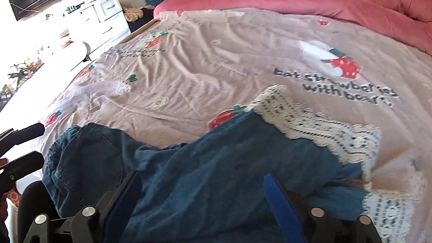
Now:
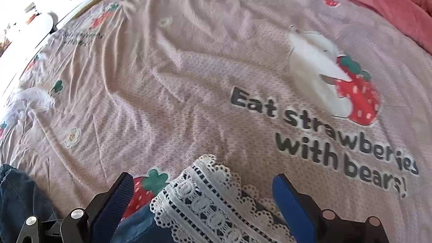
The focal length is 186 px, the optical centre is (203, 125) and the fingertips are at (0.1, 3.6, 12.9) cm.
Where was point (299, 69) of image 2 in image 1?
[308, 57]
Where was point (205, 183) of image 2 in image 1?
[276, 93]
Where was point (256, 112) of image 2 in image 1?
[289, 76]
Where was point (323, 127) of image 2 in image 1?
[327, 80]
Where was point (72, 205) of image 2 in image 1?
[166, 137]
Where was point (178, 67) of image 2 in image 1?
[237, 61]
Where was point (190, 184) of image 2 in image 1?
[268, 93]
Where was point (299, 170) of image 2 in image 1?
[319, 96]
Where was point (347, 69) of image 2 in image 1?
[336, 54]
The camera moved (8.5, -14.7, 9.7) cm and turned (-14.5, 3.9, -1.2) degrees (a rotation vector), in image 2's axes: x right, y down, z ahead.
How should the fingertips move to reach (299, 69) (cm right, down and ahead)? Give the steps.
Match in image 1: (308, 57)
Lens distortion: too large to triangulate
Depth ≈ 19.7 cm
Right of the camera ≈ 11.7 cm
Down from the camera ≈ -6.8 cm
Offset = (right, down, depth) − fingertips = (11.7, -6.8, 19.7) − (0.1, 3.6, 12.9) = (11.6, -10.4, 6.8) cm
Would the fingertips close on that exact spot? no
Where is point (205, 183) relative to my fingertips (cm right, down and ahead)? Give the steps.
Match in image 1: (276, 93)
Lens distortion: small
With the camera's turn undone = (276, 93) rotated by (14.5, -3.9, 1.2) degrees = (268, 44)
Parallax in y = 44 − 183 = -139 px
Pixels from centre = 44 − 125 = -81 px
Depth = (focal length × move down − pixels from centre × move ahead) ÷ parallax = (186 × (-14.7) − (-81) × 9.7) ÷ (-139) = (-2734.2 − (-785.7)) ÷ (-139) = -1948.5 ÷ (-139) = 14.0 cm
Right of the camera = (x − centre x) × depth ÷ focal length = (205 − 203) × 14.0 ÷ 186 = 0.2 cm
Down from the camera = (y − centre y) × depth ÷ focal length = (183 − 125) × 14.0 ÷ 186 = 4.4 cm
Offset = (right, down, depth) − fingertips = (0.2, 4.4, 14.0) − (0.1, 3.6, 12.9) = (0.1, 0.8, 1.1) cm
Would the fingertips close on that exact spot? maybe
